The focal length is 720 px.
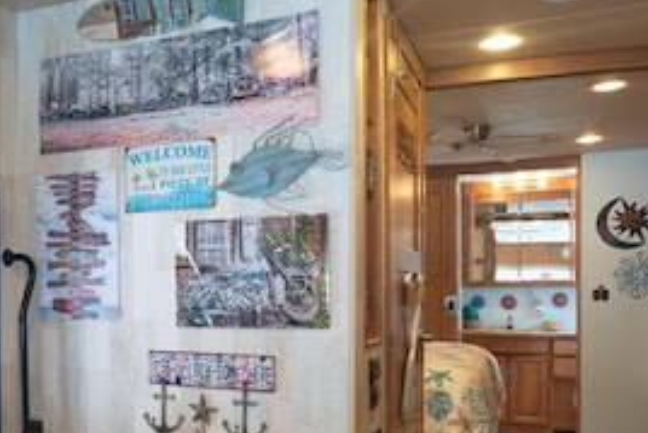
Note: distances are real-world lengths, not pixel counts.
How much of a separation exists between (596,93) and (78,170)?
297 centimetres

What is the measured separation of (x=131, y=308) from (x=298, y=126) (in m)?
0.82

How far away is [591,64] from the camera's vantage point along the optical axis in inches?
143

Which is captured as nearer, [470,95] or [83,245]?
[83,245]

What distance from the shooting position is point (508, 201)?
25.3 ft

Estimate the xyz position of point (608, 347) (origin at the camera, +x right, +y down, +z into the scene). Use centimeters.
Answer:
(213, 104, 596)

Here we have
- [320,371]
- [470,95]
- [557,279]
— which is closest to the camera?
[320,371]

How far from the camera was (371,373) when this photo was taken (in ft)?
7.88

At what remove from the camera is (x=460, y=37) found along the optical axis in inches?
129

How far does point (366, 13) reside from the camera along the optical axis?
7.95 feet

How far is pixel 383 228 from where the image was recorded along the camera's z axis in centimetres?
255

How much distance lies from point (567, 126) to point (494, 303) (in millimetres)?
2958

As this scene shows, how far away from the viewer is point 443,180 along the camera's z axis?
6.90 m

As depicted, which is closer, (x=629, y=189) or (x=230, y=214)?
(x=230, y=214)

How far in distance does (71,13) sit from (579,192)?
472cm

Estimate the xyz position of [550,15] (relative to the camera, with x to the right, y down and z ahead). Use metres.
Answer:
(0.83, -0.75, 3.08)

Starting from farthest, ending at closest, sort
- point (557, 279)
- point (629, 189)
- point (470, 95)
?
point (557, 279), point (629, 189), point (470, 95)

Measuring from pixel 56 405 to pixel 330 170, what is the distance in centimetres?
128

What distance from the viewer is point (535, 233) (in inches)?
305

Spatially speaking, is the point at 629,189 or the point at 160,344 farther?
the point at 629,189

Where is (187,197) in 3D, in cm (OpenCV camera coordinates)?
(-45, -6, 233)

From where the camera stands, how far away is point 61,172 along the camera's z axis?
8.10ft

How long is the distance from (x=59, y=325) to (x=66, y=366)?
0.50ft
